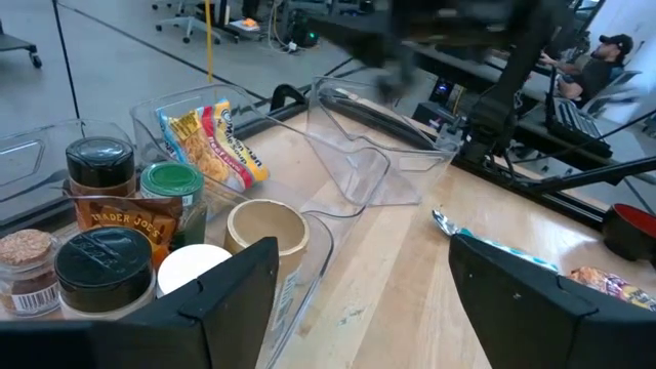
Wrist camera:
<question>Which side edge of the image, right or left, would the round lid at (104, 264) reach first if pushed sideways along the shortest route out?</question>
<answer>left</answer>
<question>On the horizontal interval spanning the centers of the spice jar at (28, 247) and the white lid at (192, 259), which end, right or left, is the white lid at (192, 259) at?</question>
<answer>right</answer>
<question>Mirror this picture across its horizontal midline: is the round lid at (104, 264) now right or left of centre?</question>
<answer>left</answer>
<question>A bar sliding in from the left side of the image would reach which one last, the spice jar at (28, 247) or the white lid at (192, 259)?</question>
<answer>the white lid</answer>
<question>If you index the photo as a matrix with rows counted from the top, does the green-lidded jar at (171, 179) sit in an earlier row than the spice jar at (28, 247)?</question>
<answer>yes</answer>
